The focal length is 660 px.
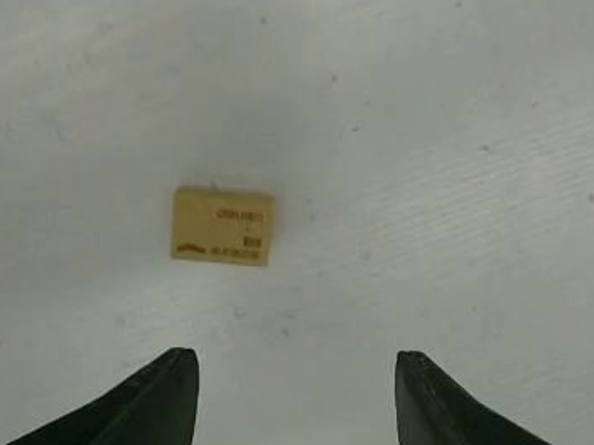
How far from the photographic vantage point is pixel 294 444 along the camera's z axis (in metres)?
0.25

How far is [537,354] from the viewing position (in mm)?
249

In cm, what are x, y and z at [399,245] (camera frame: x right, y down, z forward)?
(3.6, 0.8, 23.5)

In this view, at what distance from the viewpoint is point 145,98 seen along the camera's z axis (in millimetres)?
217

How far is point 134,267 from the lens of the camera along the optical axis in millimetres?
232

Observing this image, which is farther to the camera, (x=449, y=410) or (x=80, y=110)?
(x=80, y=110)

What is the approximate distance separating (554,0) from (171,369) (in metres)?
0.17

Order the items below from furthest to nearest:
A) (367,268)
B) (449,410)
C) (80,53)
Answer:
(367,268) > (80,53) > (449,410)

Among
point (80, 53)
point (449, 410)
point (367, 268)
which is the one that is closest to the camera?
point (449, 410)

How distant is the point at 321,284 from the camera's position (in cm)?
23.7

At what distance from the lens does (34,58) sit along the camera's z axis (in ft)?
0.70

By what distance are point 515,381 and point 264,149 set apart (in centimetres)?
13.3

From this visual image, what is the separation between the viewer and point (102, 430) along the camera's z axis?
0.305 ft

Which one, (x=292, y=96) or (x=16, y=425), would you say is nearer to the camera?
(x=292, y=96)

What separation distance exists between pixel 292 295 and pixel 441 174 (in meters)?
0.07

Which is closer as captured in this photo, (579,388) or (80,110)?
(80,110)

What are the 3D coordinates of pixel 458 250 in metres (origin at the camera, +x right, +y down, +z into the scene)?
(0.058, 0.010, 0.236)

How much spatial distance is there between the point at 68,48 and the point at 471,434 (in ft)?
0.58

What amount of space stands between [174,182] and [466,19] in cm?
10.9

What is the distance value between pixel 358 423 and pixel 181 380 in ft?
0.45

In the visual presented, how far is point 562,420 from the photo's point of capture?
258 mm

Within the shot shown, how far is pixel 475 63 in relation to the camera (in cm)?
22.0

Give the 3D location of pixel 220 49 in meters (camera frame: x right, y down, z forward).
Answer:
(-0.024, -0.054, 0.215)
